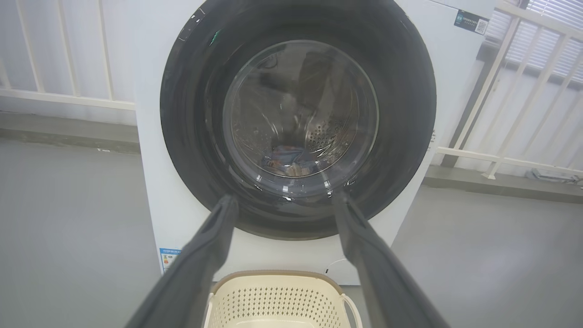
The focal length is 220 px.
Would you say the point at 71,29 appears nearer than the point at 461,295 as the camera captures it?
No

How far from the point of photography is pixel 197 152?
1.304 feet

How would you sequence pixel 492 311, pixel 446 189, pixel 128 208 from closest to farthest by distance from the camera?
1. pixel 492 311
2. pixel 128 208
3. pixel 446 189

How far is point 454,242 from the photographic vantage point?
89.6 cm

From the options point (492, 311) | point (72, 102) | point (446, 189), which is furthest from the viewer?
point (446, 189)

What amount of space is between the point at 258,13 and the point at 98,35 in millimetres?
1082

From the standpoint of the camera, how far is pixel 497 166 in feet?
4.945

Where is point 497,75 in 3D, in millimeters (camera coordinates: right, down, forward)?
(1207, -482, 1234)

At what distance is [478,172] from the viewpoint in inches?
60.84

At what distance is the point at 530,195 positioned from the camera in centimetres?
137.7

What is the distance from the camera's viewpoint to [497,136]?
56.93 inches

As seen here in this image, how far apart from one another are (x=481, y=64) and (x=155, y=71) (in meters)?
1.572

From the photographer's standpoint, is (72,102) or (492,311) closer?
(492,311)

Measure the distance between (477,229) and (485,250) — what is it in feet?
0.489

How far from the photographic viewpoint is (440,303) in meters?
0.612

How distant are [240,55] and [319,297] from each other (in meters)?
0.530

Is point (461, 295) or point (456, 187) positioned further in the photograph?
point (456, 187)

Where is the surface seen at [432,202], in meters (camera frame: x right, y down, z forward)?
(0.763, 0.243, 1.176)

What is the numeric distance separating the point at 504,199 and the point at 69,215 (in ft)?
7.173

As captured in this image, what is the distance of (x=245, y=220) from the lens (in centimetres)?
45.1

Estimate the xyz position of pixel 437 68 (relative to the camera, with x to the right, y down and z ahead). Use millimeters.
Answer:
(266, -163, 394)

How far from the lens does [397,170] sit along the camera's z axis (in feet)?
1.449

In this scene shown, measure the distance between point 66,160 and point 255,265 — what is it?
1.093m
